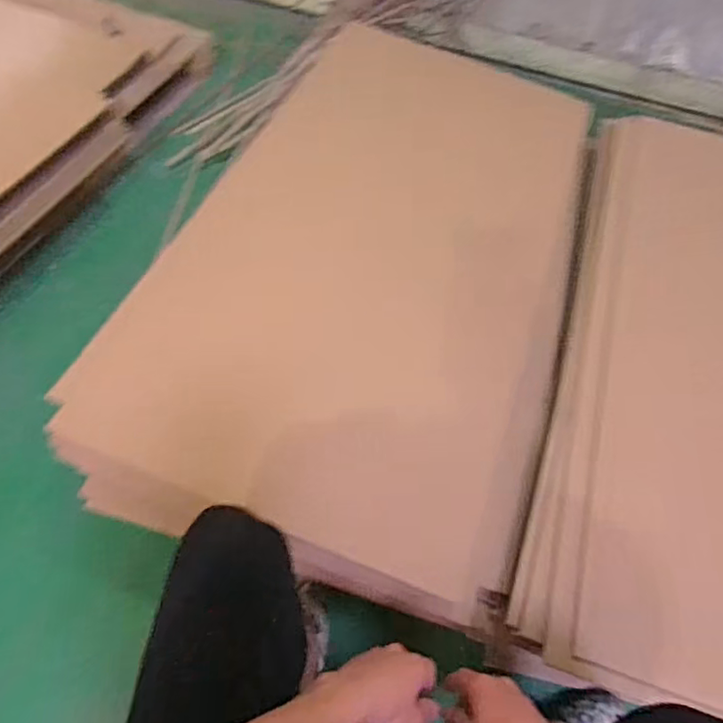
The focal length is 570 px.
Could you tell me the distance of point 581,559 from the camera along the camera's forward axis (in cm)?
84.3

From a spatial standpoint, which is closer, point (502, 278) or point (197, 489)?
point (197, 489)

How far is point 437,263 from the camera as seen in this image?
128.3cm

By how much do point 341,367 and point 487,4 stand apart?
4.200ft

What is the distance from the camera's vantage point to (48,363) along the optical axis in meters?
1.445

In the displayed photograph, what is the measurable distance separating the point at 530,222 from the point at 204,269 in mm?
715

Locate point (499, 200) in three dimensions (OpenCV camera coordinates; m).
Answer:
(0.314, -0.371, 1.309)

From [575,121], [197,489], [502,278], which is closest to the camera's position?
[197,489]

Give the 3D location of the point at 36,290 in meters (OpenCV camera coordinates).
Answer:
(-0.785, -0.175, 1.358)

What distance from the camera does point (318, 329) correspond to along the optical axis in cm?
122.9

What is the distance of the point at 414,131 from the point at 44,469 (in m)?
1.261

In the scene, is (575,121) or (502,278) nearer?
(502,278)

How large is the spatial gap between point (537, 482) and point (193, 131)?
4.150 feet

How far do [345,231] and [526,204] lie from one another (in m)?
0.414

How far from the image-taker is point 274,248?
1211 millimetres

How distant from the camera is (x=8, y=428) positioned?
4.490 ft

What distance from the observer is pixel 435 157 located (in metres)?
1.367

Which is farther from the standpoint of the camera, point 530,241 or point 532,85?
point 532,85

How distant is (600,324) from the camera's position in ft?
3.525

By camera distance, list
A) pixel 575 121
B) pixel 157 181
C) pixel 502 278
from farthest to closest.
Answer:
pixel 157 181, pixel 575 121, pixel 502 278

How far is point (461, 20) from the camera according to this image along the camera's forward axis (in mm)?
1761

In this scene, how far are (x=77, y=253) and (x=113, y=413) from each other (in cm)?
64.6

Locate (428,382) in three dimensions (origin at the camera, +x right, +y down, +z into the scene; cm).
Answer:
(14.4, 4.3, 125.3)
